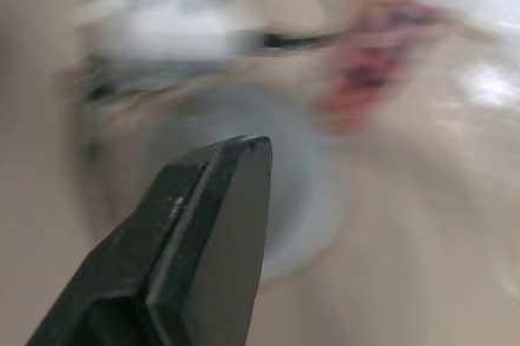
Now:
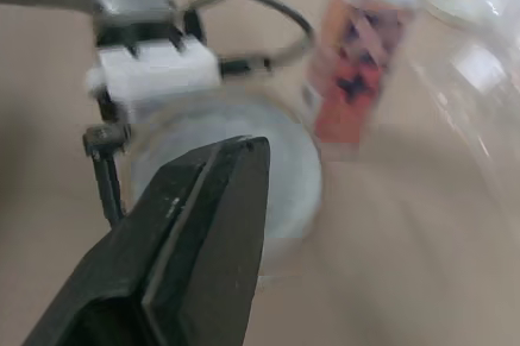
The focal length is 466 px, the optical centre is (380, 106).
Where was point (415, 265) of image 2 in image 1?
[391, 271]
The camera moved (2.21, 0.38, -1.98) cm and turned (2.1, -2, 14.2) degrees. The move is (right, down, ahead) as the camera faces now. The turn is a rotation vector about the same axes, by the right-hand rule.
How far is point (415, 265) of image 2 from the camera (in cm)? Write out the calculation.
In image 1: (391, 271)
Lens distortion: small
Corrected for the turn = (391, 271) rotated by (-2.1, 2, -14.2) degrees = (450, 281)
Shift in x = 450 − 415 = 35 px
Pixels from centre = 450 − 380 = 70 px
Depth = (focal length × move right − pixels from centre × move ahead) ÷ shift = (466 × 2.21 − 70 × (-1.98)) ÷ 35 = (1029.86 − (-138.6)) ÷ 35 = 1168.46 ÷ 35 = 33.4 cm
